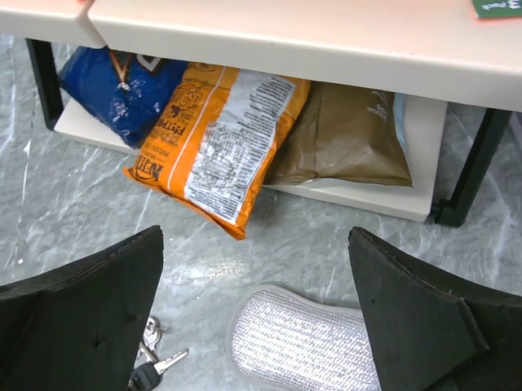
Input: sideways offset the crinkled orange snack bag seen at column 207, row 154 vs gripper
[A] left by 5.5 centimeters
[B] right by 5.5 centimeters
Output: [A] left by 5.5 centimeters
Input: Does the TCP fall short of the crinkled orange snack bag after 6 centimeters along its heading?
[A] Yes
[B] No
Output: [A] Yes
